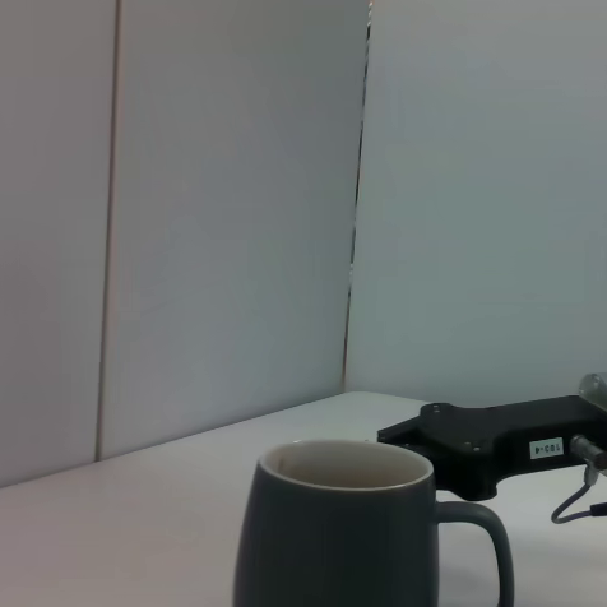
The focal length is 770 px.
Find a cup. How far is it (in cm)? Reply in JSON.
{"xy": [339, 526], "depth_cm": 28.7}
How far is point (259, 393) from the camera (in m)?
0.80
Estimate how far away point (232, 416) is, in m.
0.76
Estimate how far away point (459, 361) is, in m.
0.93
